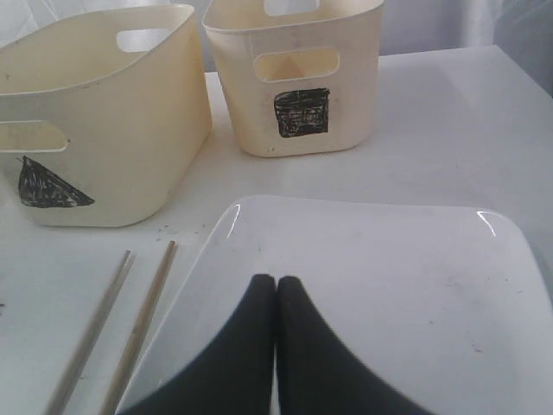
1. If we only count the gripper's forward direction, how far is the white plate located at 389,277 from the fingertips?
Depth-wise, along the approach, the white plate located at 389,277 lies in front of the fingers by 6.8 inches.
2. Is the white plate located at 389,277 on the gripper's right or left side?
With the gripper as reference, the white plate located at 389,277 sits to the right.
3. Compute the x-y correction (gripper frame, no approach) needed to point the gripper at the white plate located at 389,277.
To center the white plate located at 389,277 on the tool axis, the gripper moves 3.4 inches right and 3.9 inches down.
